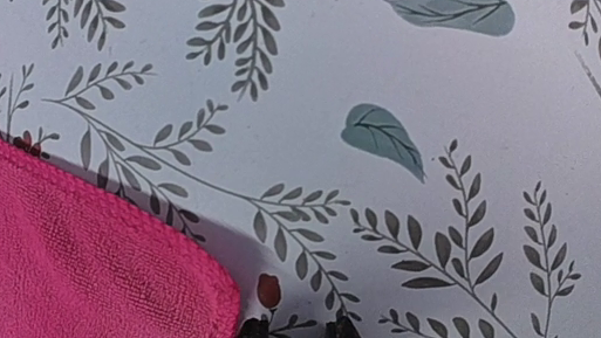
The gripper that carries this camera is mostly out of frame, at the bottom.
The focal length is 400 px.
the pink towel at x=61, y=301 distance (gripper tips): 75 millimetres
